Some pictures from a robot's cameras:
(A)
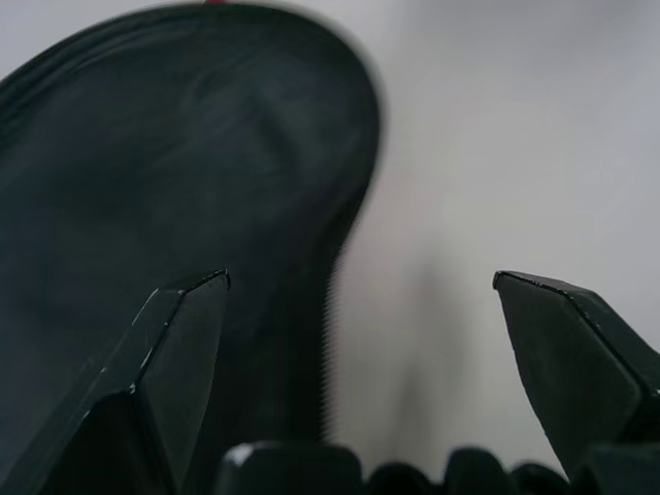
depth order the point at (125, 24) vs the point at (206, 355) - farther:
point at (125, 24)
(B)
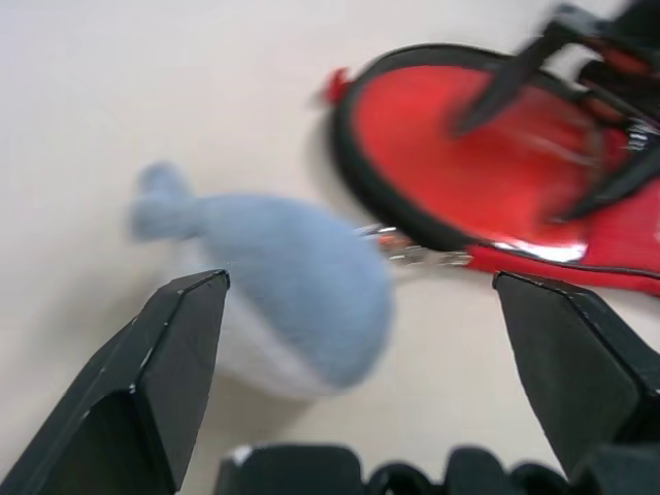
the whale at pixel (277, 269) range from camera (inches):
4.9
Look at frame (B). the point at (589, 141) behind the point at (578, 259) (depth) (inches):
2.4
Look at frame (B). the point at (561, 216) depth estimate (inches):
8.2
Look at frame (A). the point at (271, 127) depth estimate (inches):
6.8
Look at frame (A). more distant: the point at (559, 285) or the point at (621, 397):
point at (559, 285)
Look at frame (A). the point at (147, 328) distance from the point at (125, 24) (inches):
8.4
